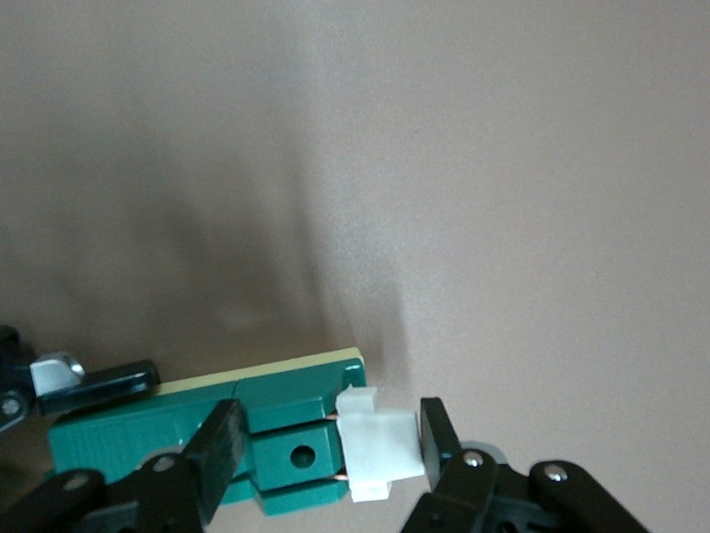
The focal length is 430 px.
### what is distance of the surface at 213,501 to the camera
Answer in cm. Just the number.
12.8

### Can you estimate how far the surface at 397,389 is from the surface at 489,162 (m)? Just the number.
0.115

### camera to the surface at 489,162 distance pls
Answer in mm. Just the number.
201

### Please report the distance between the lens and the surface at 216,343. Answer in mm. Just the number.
189

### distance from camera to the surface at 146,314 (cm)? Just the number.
18.3

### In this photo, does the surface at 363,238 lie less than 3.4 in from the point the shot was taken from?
no

